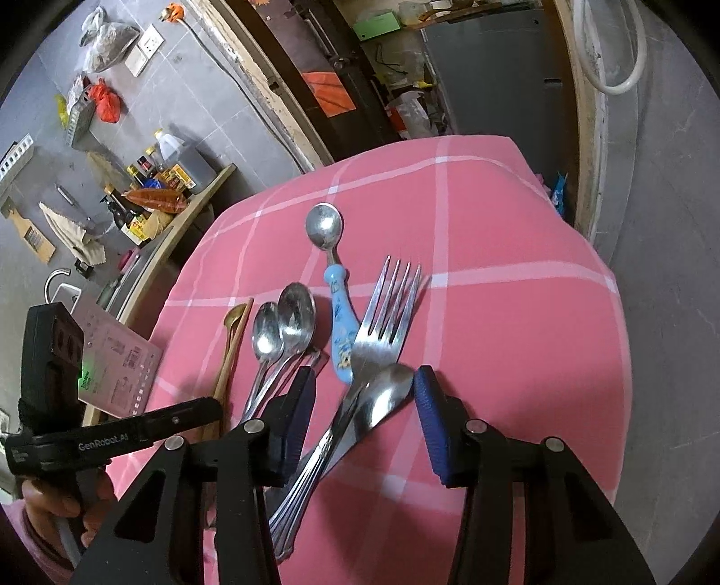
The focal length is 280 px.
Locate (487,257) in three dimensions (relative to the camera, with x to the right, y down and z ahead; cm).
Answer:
(6.6, -2.4, 13.3)

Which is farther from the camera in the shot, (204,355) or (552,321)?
(204,355)

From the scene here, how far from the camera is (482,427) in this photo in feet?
0.244

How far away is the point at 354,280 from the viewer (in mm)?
175

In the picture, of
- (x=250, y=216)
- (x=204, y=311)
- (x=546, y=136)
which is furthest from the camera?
(x=546, y=136)

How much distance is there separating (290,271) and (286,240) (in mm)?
40

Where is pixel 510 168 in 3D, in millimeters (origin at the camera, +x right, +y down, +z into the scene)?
(109, -98, 163)

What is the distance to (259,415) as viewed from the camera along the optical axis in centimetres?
16.0

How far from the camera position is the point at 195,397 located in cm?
20.3

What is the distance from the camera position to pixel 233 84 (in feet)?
1.500

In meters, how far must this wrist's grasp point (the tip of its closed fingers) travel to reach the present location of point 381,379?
0.011

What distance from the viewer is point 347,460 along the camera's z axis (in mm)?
109

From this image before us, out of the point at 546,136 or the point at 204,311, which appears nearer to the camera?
the point at 204,311

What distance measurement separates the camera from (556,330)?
9.8cm

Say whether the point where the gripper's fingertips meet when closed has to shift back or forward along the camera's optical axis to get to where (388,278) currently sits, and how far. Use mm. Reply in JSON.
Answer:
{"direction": "forward", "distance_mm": 29}

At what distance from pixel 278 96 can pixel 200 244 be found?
41.9 centimetres

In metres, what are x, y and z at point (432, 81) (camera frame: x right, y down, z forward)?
(0.370, -1.162, 1.071)

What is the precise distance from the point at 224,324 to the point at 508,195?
0.250 meters

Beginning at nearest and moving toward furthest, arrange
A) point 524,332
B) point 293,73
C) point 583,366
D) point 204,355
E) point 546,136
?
point 583,366 < point 524,332 < point 204,355 < point 293,73 < point 546,136

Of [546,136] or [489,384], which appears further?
[546,136]

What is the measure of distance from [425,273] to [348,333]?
54mm

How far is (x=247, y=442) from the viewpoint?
6.8cm

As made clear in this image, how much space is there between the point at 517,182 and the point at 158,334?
0.435 metres

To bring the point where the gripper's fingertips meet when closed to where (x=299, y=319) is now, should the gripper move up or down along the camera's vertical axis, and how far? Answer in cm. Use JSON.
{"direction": "up", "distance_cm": 2.7}

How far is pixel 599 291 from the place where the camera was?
0.313 ft

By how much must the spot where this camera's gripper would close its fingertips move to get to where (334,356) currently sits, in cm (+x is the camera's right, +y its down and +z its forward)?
(-1.6, -0.8, 1.9)

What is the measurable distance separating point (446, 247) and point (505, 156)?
4.54 inches
